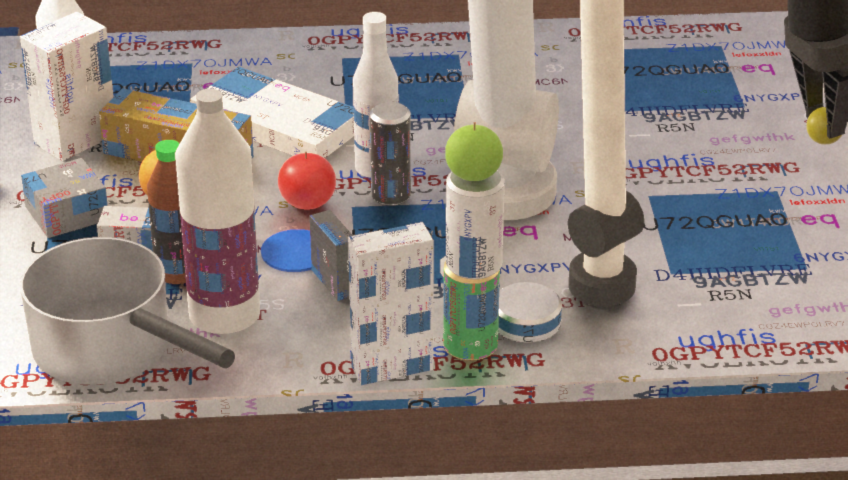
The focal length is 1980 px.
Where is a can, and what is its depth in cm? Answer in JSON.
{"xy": [474, 226], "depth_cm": 225.2}
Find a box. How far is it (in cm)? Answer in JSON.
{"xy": [286, 113], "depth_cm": 277.6}
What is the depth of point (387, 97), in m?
2.631
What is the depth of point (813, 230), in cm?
259.7
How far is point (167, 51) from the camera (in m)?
2.984
